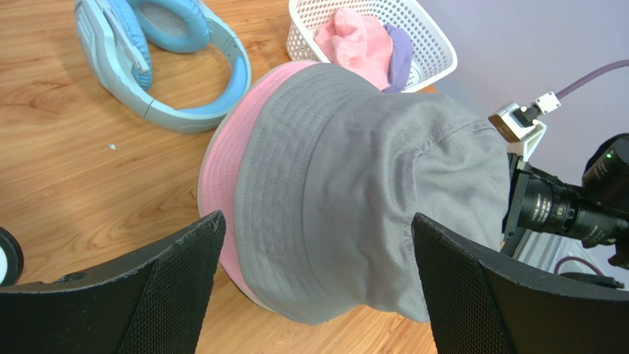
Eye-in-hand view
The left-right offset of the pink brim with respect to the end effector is 6.9 centimeters left.
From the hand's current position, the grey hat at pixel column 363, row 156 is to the right.
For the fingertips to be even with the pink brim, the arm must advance 9.3 centimeters.
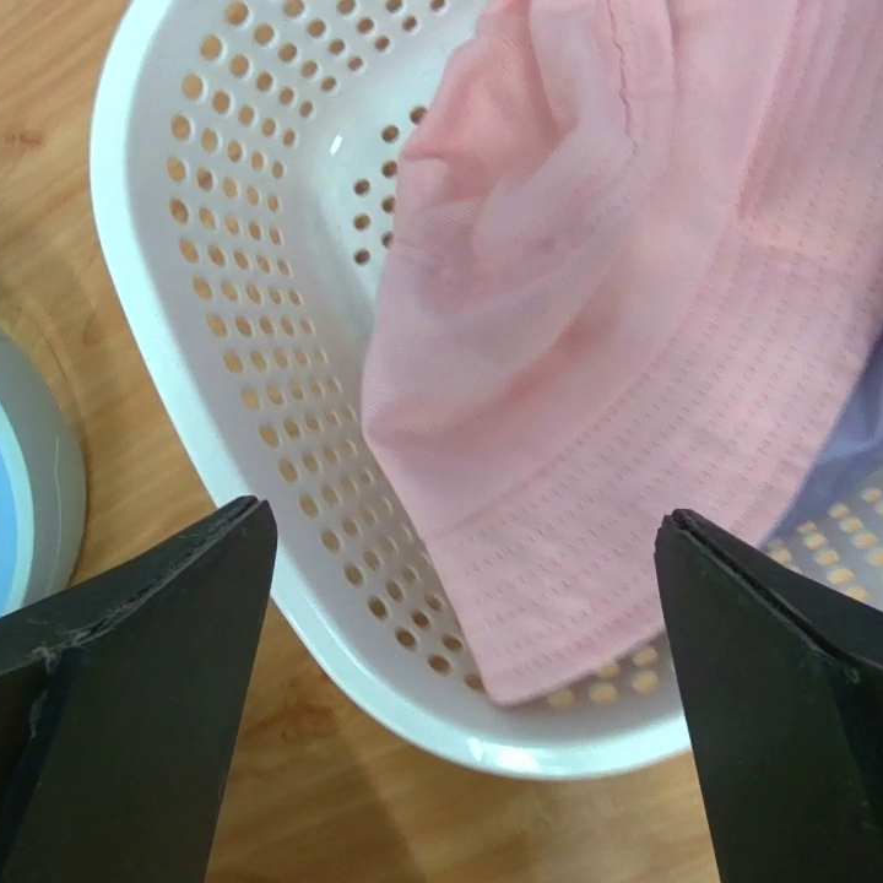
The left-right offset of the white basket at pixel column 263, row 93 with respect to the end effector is 6.2 centimeters left.
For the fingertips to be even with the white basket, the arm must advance 15.5 centimeters.
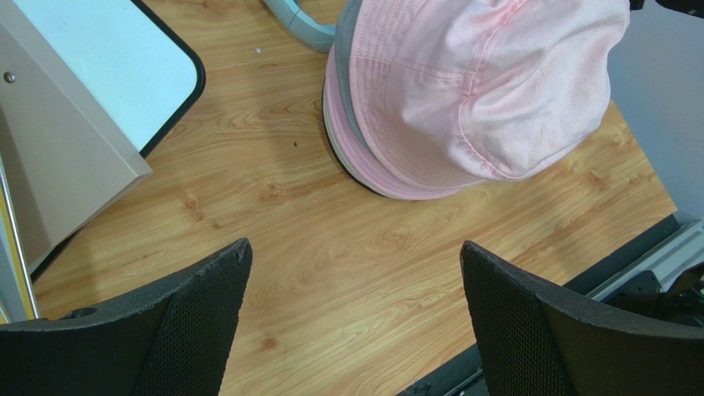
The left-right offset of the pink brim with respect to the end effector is 2.5 centimeters right.
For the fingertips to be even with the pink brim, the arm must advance 20.0 centimeters.
